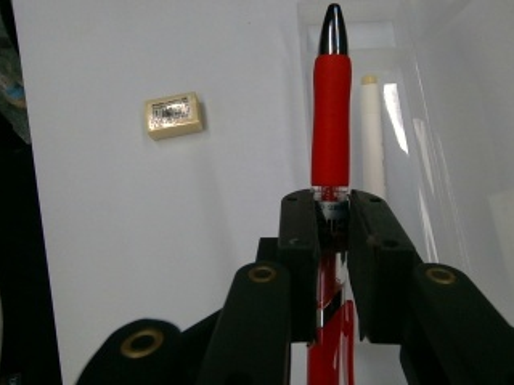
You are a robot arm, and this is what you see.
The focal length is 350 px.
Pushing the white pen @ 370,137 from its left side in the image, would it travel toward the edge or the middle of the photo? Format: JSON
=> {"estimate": "the edge"}
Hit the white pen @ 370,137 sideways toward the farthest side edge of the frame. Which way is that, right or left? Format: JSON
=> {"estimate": "left"}
